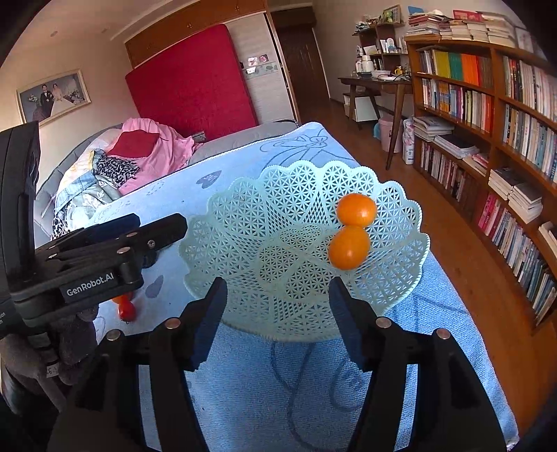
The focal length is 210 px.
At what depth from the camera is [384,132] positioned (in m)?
1.779

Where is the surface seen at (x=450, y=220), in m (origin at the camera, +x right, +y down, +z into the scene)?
(1.085, -0.045, 1.003)

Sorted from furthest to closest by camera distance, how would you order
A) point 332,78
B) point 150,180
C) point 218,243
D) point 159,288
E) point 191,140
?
point 332,78, point 191,140, point 150,180, point 159,288, point 218,243

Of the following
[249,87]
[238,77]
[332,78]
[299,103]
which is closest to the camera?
[238,77]

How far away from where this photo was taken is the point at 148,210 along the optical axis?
42.6 cm

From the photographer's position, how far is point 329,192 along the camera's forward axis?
25.2 cm

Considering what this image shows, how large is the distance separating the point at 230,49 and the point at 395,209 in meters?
3.138

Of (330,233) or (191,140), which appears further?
(191,140)

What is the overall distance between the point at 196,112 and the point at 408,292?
3.296m

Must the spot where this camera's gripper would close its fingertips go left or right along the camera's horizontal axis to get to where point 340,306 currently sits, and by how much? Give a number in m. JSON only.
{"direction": "right", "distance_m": 0.030}

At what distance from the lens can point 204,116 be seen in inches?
105.36

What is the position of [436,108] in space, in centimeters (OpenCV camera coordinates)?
(112.3, -83.9, 100.8)

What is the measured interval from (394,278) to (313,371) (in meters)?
0.091

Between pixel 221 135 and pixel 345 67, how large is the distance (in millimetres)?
2450

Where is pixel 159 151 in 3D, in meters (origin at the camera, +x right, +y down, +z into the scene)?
(-1.009, -0.670, 1.577)

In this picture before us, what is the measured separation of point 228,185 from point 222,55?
2.936 meters

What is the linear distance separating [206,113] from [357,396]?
128.94 inches

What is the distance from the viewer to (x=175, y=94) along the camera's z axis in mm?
2443

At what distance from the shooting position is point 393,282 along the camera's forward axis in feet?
0.439

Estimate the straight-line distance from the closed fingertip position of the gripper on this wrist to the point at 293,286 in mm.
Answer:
64

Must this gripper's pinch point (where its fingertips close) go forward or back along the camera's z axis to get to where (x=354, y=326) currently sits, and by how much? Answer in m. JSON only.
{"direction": "back", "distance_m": 0.054}

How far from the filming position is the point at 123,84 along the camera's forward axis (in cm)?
212.0

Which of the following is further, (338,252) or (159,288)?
(159,288)

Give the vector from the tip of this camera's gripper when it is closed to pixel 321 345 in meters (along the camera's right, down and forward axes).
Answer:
(0.034, 0.054, 0.015)

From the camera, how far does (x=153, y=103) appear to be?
249.7 centimetres

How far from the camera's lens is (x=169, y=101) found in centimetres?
249.5
